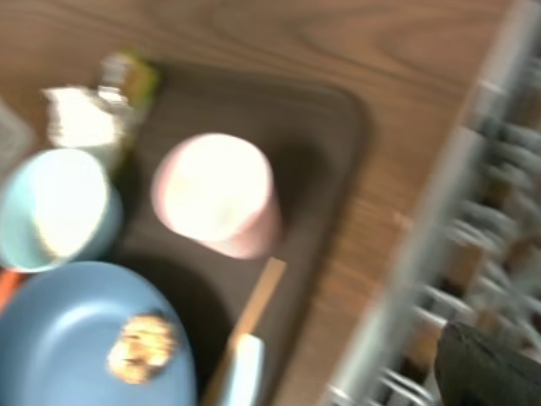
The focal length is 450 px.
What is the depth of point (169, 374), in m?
0.343
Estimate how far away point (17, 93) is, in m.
0.570
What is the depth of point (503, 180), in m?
0.313
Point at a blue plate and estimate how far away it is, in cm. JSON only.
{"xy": [51, 402], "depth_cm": 37.2}
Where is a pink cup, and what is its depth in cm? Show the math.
Location: (214, 196)
Opposite edges: (200, 242), (245, 141)
Apparent size = sqrt((245 - 200)**2 + (242 - 141)**2) = 111 px
Actual size ~ 7.6 cm
Depth = focal length * actual size / apparent size = 450 * 7.6 / 111 = 30.8 cm
